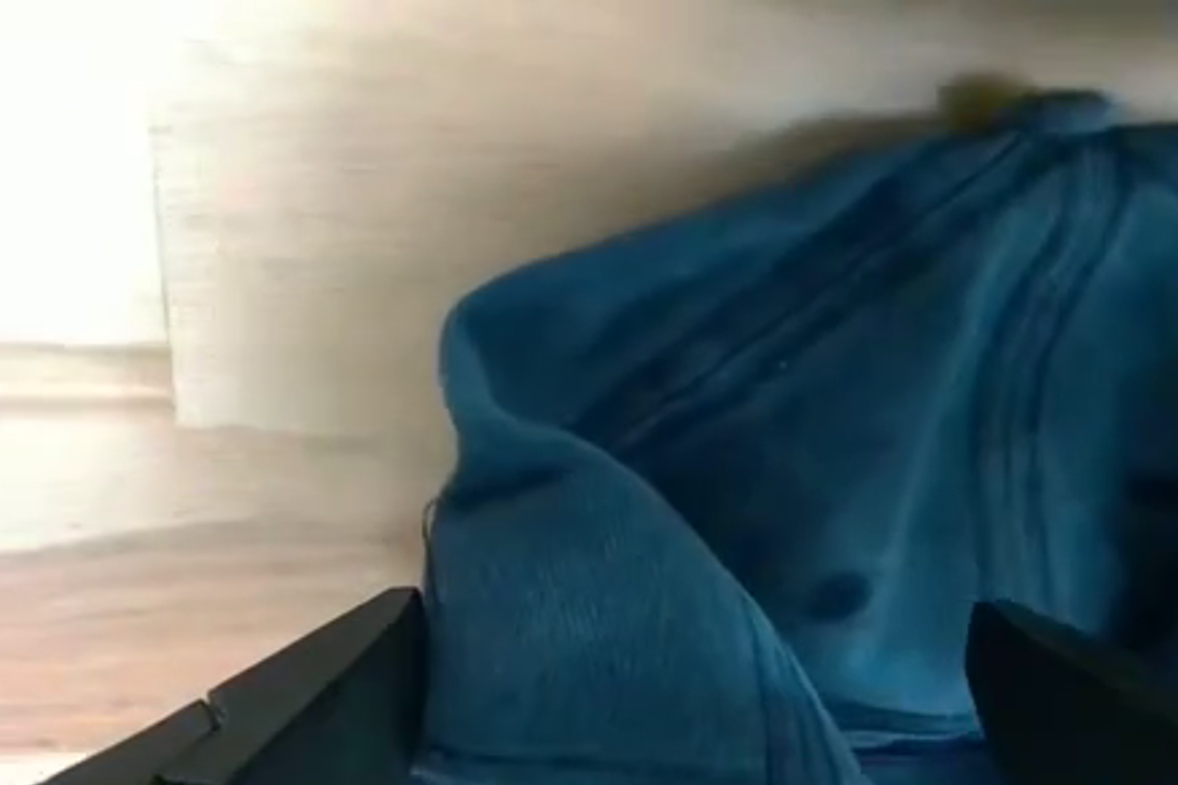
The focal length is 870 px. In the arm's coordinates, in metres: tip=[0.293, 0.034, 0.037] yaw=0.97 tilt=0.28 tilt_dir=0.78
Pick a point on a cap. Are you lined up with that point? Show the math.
Cap: pixel (673, 670)
Going straight down, the gripper lands at: (732, 644)
Error right in the image ≈ -0.009 m
Error up in the image ≈ 0.001 m
Image right, in the arm's axes = (cos(yaw), sin(yaw)) = (cos(0.97), sin(0.97)) = (0.565, 0.825)
Image up, in the arm's axes = (-sin(yaw), cos(yaw)) = (-0.825, 0.565)
Move = error right × image right + error up × image up = -0.009 × (0.565, 0.825) + 0.001 × (-0.825, 0.565) = (-0.006, -0.007) m
Goal = tip + move = (0.293, 0.034) + (-0.006, -0.007) = (0.287, 0.027) m
Length of the move = √((-0.006)² + (-0.007)²) = 0.009 m
Lined up (within 0.02 m)? 0.009 < 0.02, so yes
